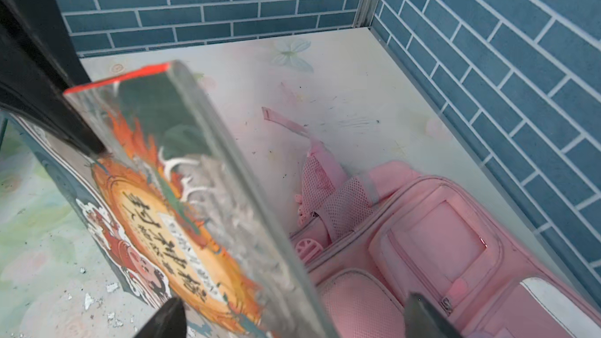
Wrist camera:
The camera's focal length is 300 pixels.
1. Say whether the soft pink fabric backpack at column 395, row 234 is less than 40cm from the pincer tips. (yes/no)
yes
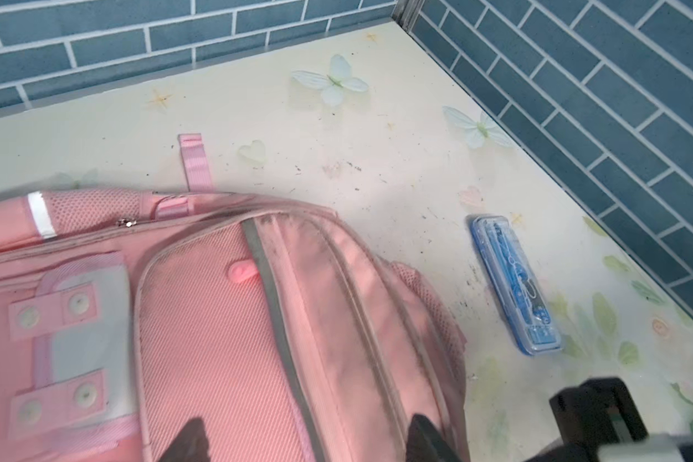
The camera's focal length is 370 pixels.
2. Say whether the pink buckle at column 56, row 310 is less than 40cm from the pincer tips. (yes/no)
yes
